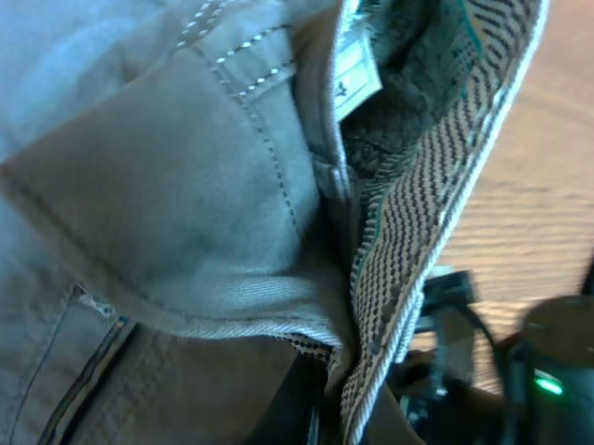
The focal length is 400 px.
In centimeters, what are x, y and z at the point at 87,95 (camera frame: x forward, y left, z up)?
(24.8, 12.2, 7.5)

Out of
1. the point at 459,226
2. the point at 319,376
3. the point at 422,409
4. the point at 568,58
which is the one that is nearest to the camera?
the point at 319,376

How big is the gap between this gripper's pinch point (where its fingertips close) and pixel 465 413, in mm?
167

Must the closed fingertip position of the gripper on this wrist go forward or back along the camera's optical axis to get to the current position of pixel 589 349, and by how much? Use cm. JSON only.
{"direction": "forward", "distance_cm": 5.4}

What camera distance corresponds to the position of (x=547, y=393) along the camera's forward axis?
15.6 centimetres

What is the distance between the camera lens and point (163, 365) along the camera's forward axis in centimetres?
26.2

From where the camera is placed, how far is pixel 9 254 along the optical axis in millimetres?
242

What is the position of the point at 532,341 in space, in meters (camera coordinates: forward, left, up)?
(0.161, -0.100, -0.051)

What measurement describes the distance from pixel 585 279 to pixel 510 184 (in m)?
0.17

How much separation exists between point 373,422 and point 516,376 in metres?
0.15

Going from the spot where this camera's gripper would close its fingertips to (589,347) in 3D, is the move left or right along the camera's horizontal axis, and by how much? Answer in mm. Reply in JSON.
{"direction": "right", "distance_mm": 109}

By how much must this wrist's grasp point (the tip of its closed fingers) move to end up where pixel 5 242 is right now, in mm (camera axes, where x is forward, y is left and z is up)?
(147, 172, 22)

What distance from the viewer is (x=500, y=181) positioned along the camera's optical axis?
377mm

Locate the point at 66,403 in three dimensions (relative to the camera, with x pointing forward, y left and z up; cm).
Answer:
(25.0, 13.6, -10.7)

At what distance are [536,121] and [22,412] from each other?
1.571 ft

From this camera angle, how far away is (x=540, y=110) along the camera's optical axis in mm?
391

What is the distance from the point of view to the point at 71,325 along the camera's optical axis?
0.25 meters

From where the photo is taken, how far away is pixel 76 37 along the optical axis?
0.25 metres

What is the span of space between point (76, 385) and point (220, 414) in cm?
9.0

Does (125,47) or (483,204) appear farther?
(483,204)

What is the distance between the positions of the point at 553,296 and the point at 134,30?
46.0 cm

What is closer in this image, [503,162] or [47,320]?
[47,320]

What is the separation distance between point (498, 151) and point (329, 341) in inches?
13.98

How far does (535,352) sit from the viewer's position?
0.518ft

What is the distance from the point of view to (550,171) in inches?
15.84

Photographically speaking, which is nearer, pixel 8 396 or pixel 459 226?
pixel 8 396

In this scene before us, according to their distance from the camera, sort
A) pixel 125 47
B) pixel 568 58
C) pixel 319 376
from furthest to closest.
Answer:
pixel 568 58 > pixel 125 47 > pixel 319 376
